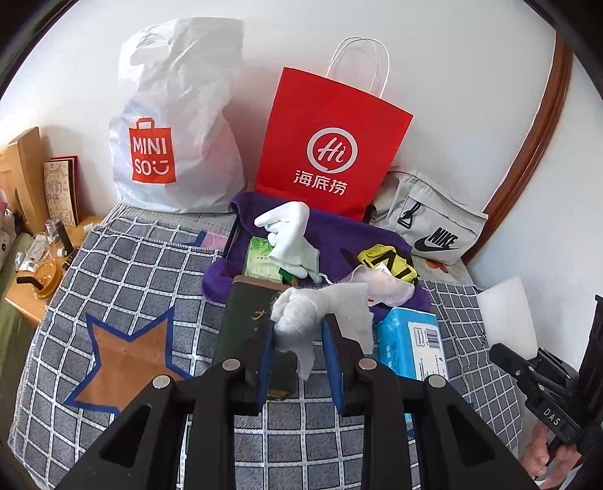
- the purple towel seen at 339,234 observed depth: 45cm
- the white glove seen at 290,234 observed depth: 30cm
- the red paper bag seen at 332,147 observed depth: 35cm
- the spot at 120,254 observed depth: 27cm
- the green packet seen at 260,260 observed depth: 31cm
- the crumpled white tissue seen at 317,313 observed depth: 12cm
